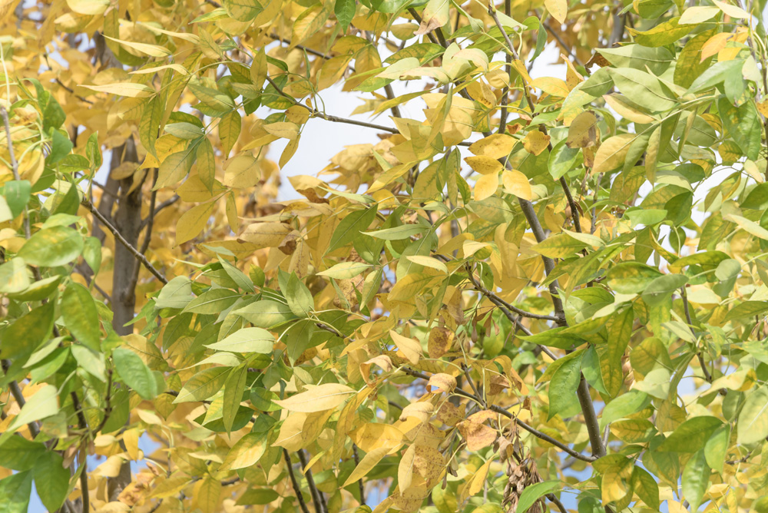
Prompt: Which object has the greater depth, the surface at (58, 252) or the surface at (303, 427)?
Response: The surface at (303, 427)

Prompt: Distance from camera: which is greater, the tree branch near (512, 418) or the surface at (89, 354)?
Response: The tree branch near (512, 418)

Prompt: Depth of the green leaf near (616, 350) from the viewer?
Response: Approximately 957 millimetres

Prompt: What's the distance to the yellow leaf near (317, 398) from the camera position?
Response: Approximately 994 millimetres

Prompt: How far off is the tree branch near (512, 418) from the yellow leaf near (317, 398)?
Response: Approximately 249 millimetres

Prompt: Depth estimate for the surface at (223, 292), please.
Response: Approximately 1137 millimetres

